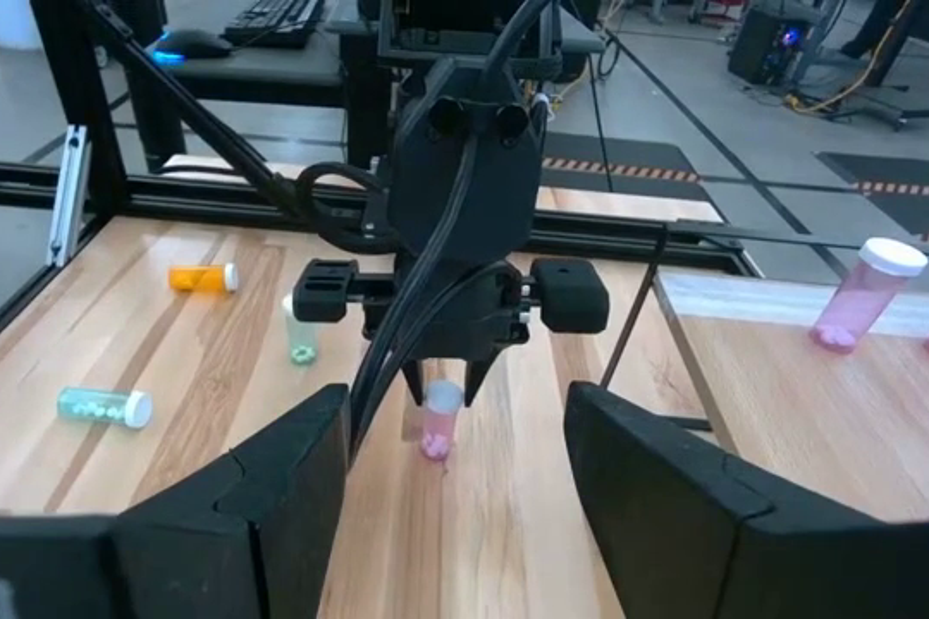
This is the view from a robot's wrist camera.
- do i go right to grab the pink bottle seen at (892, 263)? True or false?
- True
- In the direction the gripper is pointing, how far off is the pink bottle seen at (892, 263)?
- 6.8 inches
